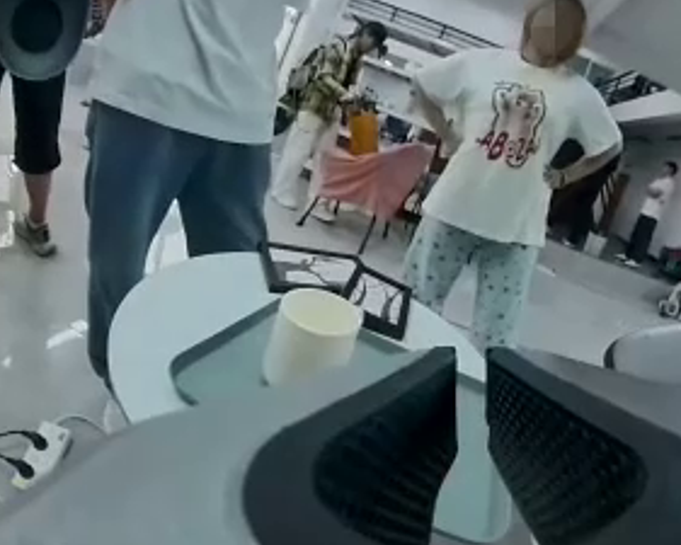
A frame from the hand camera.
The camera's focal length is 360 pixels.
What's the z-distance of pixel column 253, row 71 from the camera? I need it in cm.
Approximately 64.6 centimeters.
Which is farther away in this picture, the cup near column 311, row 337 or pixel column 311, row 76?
Pixel column 311, row 76 is further away.
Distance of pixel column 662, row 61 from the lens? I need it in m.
Roughly 2.375 meters from the viewpoint.
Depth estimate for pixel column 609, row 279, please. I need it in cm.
Somewhere near 349.2 centimeters.
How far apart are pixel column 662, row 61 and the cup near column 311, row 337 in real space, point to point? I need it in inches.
Roughly 175.1 inches in a straight line.
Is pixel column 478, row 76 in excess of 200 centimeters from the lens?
No.
